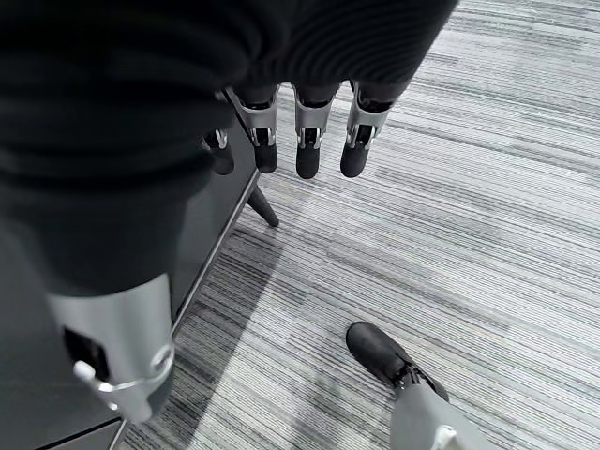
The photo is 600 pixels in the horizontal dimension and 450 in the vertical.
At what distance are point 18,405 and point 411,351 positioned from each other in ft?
1.739

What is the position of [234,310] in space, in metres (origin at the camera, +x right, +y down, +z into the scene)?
(-0.105, 0.150, 0.622)

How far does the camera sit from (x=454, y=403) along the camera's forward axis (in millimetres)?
487

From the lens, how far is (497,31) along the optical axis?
678 millimetres

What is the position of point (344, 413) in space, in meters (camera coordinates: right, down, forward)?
(0.106, 0.308, 0.523)

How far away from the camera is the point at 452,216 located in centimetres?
57.8

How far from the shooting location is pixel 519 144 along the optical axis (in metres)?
0.590

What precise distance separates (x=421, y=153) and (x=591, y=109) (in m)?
0.335

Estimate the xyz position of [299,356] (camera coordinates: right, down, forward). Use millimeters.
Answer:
(28, 225, 566)

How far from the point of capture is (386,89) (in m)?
0.101

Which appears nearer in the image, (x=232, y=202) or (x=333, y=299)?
(x=232, y=202)

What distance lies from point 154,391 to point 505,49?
91.7cm

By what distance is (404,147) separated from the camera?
25.39 inches

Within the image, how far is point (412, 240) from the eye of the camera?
1.907ft

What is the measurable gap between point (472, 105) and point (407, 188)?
0.238 m

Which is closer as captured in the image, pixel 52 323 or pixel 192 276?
pixel 52 323

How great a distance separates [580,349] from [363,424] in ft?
1.228

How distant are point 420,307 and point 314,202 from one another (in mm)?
301

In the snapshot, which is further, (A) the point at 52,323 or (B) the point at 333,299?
(B) the point at 333,299

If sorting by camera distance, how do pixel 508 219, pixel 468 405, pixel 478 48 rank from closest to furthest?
pixel 468 405
pixel 508 219
pixel 478 48

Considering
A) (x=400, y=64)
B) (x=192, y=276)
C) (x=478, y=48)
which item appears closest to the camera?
(x=400, y=64)

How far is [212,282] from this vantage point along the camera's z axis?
2.139 feet

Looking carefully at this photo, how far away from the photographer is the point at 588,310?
48.2cm
